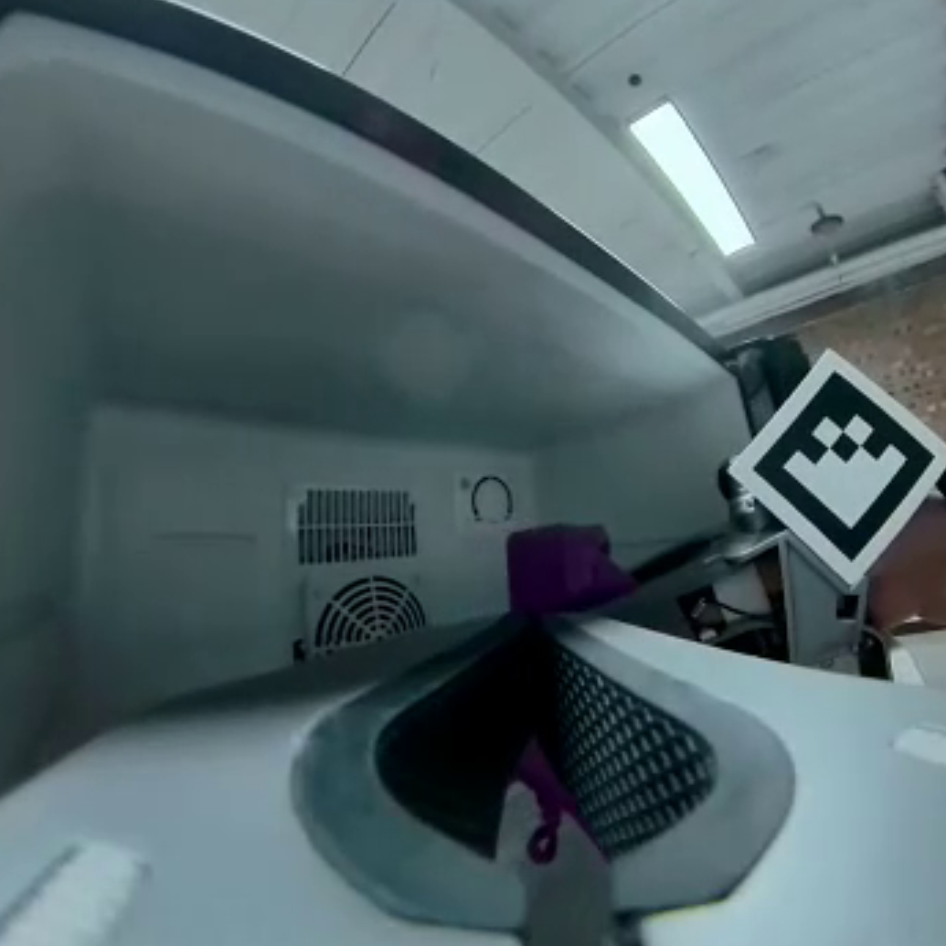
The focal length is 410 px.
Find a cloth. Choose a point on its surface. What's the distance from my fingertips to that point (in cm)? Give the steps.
Where the fingertips would meet: pixel (560, 605), depth: about 11.0 cm
Cloth: pixel (558, 566), depth: about 20.6 cm
Ahead = object depth - fingertip depth = 20.6 - 11.0 = 9.6 cm
Right of the fingertips: about 0.5 cm
Down from the fingertips: about 2.4 cm
Total distance = sqrt(ahead^2 + right^2 + down^2) = sqrt(9.6^2 + 0.5^2 + 2.4^2) = 9.9 cm
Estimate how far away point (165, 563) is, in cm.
17.3
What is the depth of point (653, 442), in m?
0.321
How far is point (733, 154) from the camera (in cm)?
187.7
